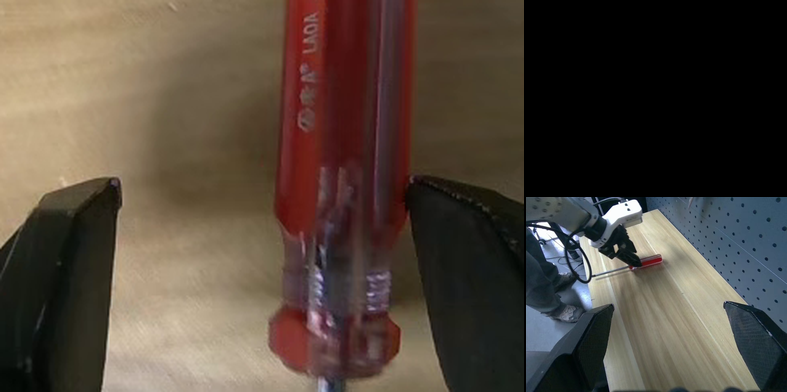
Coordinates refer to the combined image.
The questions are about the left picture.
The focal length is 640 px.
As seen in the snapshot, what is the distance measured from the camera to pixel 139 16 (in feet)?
0.421

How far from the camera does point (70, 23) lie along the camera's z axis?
0.129 meters

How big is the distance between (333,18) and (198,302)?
0.199ft

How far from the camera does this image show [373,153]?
10.6cm

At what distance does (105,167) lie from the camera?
0.129m

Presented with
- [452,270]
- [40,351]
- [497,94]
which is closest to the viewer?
[40,351]

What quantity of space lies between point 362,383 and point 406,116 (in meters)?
0.051

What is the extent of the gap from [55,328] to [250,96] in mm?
70

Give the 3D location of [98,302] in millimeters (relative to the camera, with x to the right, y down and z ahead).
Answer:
(-24, 15, 91)

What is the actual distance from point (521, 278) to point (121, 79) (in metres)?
0.086

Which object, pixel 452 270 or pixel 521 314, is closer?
pixel 521 314

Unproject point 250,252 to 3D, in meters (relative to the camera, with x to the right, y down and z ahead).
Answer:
(-0.003, 0.011, 0.127)

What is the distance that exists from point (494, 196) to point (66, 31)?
0.089 m

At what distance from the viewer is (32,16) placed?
13.0 centimetres

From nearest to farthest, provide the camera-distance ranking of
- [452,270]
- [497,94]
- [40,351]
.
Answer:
1. [40,351]
2. [452,270]
3. [497,94]

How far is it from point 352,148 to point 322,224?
0.013 meters

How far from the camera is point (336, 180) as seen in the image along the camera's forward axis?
105 mm

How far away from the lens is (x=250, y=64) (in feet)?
0.414

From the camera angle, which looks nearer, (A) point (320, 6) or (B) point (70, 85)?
(A) point (320, 6)

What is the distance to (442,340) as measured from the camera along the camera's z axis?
0.100 meters

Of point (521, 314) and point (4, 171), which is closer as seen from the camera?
point (521, 314)

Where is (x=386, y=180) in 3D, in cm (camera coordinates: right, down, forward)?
(2.0, -0.3, 10.7)

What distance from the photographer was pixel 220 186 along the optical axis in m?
0.127
